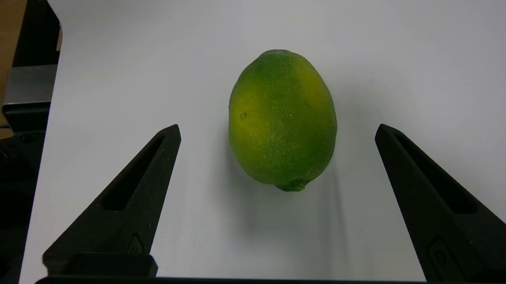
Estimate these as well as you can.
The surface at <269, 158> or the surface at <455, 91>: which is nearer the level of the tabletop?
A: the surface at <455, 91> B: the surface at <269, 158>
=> A
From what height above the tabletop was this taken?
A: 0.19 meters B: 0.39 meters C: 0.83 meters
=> A
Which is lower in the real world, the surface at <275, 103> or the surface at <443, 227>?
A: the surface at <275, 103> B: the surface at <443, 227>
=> A
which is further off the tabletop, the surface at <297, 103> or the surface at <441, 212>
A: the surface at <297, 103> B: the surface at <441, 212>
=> B
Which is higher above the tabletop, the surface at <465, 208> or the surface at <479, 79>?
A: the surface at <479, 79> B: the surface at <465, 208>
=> B
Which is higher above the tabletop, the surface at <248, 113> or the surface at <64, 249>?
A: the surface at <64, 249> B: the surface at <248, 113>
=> A
